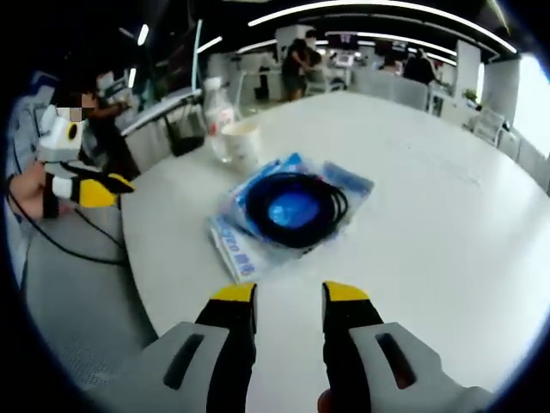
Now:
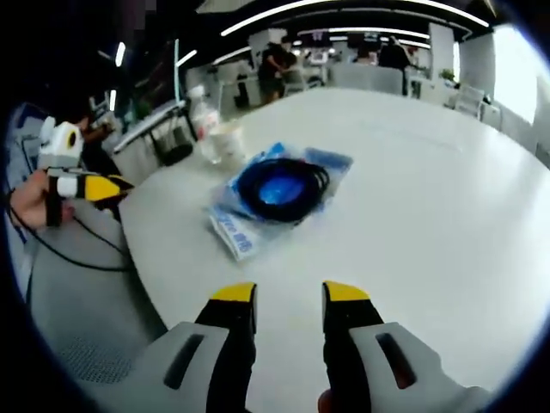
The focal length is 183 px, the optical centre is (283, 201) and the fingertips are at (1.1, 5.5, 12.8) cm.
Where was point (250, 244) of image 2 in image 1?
[253, 268]
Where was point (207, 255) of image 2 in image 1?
[205, 269]
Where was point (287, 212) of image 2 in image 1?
[297, 237]
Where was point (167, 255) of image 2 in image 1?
[163, 259]
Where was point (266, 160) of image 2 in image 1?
[280, 173]
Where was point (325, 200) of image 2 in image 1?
[339, 229]
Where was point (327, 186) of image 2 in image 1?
[344, 214]
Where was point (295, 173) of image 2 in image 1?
[310, 191]
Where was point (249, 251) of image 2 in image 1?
[251, 275]
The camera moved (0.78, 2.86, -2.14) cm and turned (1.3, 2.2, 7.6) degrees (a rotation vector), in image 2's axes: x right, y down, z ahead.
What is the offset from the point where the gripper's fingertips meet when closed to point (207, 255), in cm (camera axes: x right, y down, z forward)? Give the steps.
Same point in image 1: (205, 269)
Lens distortion: too large to triangulate
Estimated depth: about 20.9 cm
Right of the camera: about -9.6 cm
Down from the camera: about 6.7 cm
Offset = (right, down, depth) - fingertips = (-9.6, 6.7, 20.9) - (1.1, 5.5, 12.8) = (-10.7, 1.2, 8.1) cm
Would closing now pinch that exact spot? no
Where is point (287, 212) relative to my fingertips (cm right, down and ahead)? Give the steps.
Same point in image 1: (297, 237)
Lens distortion: small
With the camera's turn undone = (297, 237) rotated by (-1.3, -2.2, -7.6) degrees = (295, 240)
Parallax in y = 240 - 212 = 28 px
Pixels from centre = 240 - 201 = 39 px
Depth = (focal length * move down - pixels from centre * move ahead) / parallax = (183 * 2.86 - 39 * (-2.14)) / 28 = (523.38 - (-83.46)) / 28 = 606.84 / 28 = 21.7 cm
Right of the camera = (x - centre x) * depth / focal length = (287 - 283) * 21.7 / 183 = 0.5 cm
Down from the camera = (y - centre y) * depth / focal length = (212 - 201) * 21.7 / 183 = 1.3 cm
Offset = (right, down, depth) - fingertips = (0.5, 1.3, 21.7) - (1.1, 5.5, 12.8) = (-0.6, -4.2, 8.9) cm
Would closing now pinch that exact spot? no
